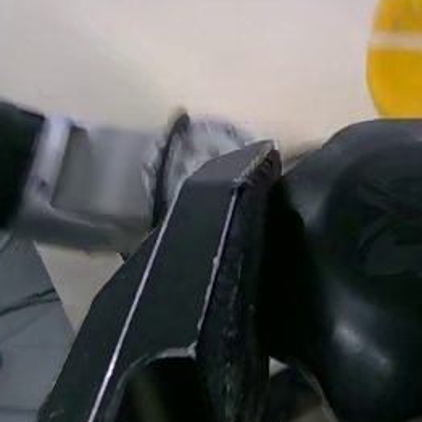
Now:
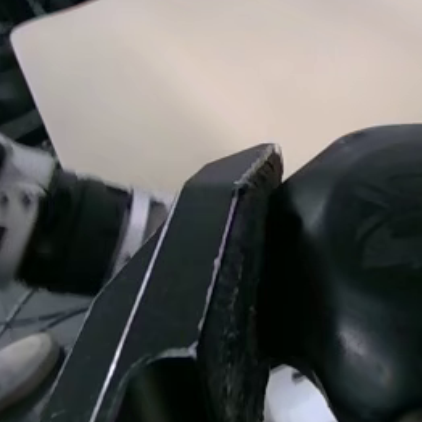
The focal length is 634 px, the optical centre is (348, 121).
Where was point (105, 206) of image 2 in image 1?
[16, 127]
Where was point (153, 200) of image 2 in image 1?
[73, 125]
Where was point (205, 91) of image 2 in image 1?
[136, 46]
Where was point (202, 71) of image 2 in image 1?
[133, 28]
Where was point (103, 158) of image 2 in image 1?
hidden
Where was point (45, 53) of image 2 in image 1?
out of view
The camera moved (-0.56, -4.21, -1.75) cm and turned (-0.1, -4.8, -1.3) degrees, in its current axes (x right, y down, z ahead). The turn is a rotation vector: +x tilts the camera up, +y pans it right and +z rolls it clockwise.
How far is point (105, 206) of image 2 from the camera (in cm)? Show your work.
Same point in image 1: (16, 127)
Lens distortion: small
Without the rotation = (16, 127) rotated by (0.1, 4.8, 1.3) degrees = (81, 119)
Disparity in y = 119 - 206 = -87 px
Pixels from centre = 119 - 121 = -2 px
Depth = (focal length * move down - pixels from centre * move ahead) / disparity = (634 * (-4.21) - (-2) * (-1.75)) / (-87) = (-2669.14 - 3.5) / (-87) = -2672.64 / (-87) = 30.7 cm
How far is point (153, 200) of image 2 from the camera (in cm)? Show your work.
Same point in image 1: (73, 125)
Lens distortion: small
Without the rotation = (73, 125) rotated by (0.1, 4.8, 1.3) degrees = (134, 118)
Disparity in y = 118 - 200 = -82 px
Pixels from centre = 118 - 121 = -3 px
Depth = (focal length * move down - pixels from centre * move ahead) / disparity = (634 * (-4.21) - (-3) * (-1.75)) / (-82) = (-2669.14 - 5.25) / (-82) = -2674.39 / (-82) = 32.6 cm
